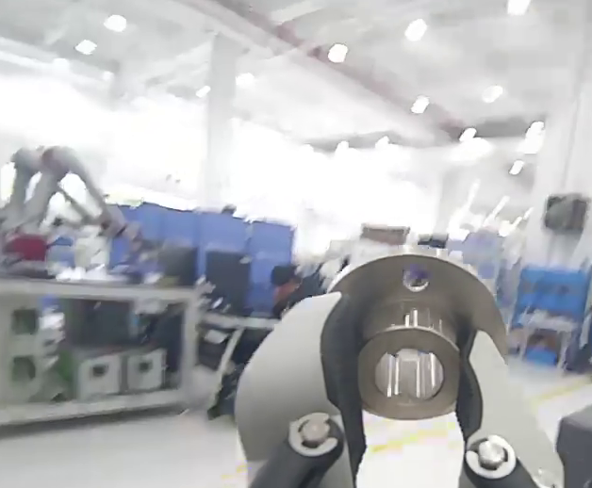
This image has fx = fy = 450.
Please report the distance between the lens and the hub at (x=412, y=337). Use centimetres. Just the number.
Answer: 12
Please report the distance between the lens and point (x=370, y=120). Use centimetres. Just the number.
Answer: 829
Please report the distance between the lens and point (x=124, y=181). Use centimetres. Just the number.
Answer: 782
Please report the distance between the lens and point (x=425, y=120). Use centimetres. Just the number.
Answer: 827
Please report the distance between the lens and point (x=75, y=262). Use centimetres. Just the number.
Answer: 356
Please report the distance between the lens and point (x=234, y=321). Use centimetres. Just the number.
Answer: 337
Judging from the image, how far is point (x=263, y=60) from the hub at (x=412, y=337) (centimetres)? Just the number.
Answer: 804
